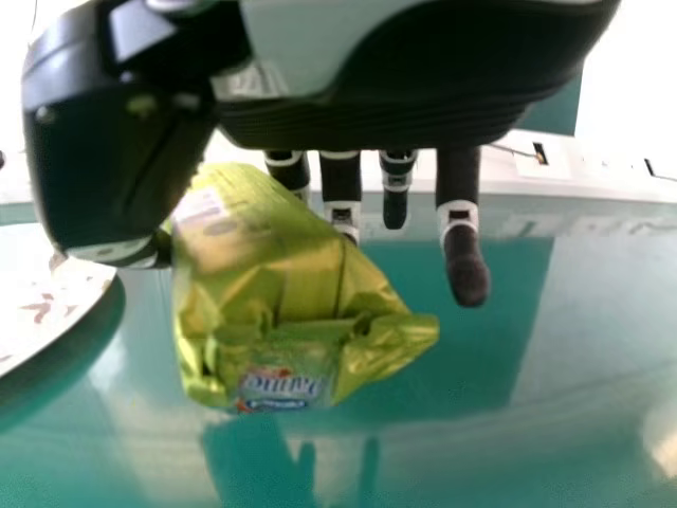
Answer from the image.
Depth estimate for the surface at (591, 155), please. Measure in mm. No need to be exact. About 651 mm from the camera.
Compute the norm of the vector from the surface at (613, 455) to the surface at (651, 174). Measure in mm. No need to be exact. Roughly 743 mm in a straight line.
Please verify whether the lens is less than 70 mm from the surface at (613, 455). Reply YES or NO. NO
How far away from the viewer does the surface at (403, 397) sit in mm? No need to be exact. About 184 mm from the camera.
